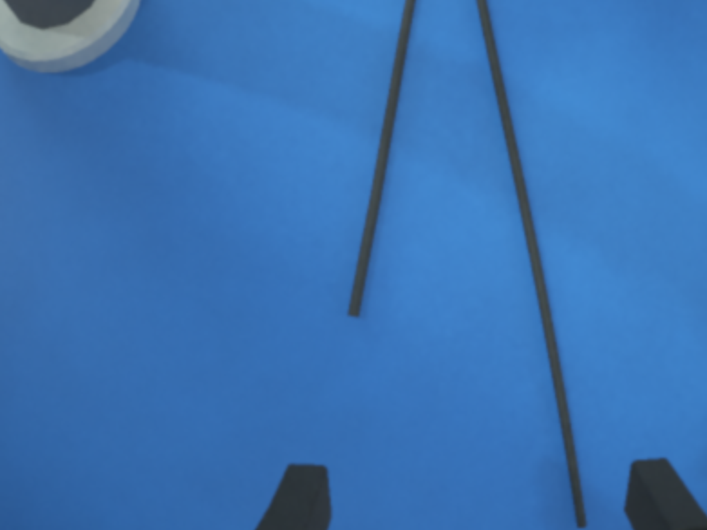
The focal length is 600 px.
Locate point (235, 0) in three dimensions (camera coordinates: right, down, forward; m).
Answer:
(-0.068, -0.145, 0.307)

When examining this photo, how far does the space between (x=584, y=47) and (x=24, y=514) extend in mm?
426

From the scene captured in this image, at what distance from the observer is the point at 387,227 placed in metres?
0.313

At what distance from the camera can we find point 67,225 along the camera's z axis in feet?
0.934

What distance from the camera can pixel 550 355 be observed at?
0.319 meters

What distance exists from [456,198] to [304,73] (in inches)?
4.20

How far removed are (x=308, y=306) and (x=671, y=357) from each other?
22.9cm

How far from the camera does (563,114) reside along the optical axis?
1.101ft

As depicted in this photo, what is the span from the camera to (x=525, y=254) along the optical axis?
0.325 meters

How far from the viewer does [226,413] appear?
0.959ft

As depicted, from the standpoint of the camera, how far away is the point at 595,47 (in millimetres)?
344

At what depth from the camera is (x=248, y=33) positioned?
30.7 centimetres

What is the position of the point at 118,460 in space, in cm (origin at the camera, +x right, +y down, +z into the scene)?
(-12.3, 9.8, 28.1)

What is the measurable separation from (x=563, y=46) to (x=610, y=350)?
0.190 metres

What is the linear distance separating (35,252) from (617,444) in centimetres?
34.8

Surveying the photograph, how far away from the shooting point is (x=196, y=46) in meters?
0.302

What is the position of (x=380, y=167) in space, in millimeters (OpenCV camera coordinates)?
(14, -51, 308)
